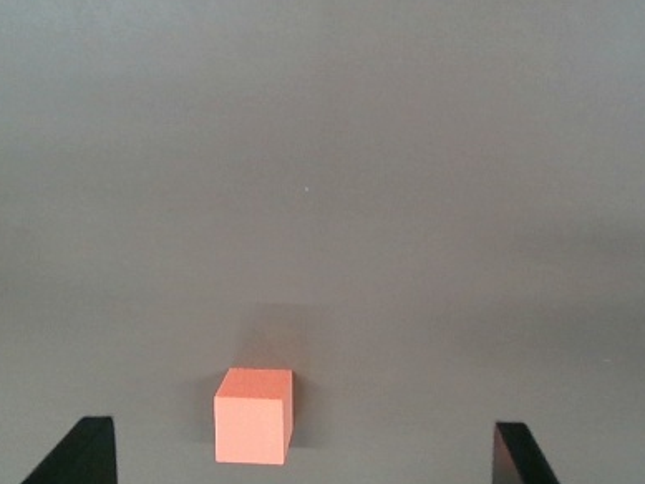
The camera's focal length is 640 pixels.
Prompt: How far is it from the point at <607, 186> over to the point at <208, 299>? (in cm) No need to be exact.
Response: approx. 37 cm

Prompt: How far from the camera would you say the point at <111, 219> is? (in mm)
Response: approx. 587 mm

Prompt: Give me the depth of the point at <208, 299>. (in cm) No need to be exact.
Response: approx. 60 cm

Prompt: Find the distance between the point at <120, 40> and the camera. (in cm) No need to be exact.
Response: approx. 54 cm

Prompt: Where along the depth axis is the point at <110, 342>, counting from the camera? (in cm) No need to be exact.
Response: approx. 62 cm

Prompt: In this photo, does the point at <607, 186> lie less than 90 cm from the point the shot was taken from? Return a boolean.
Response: true

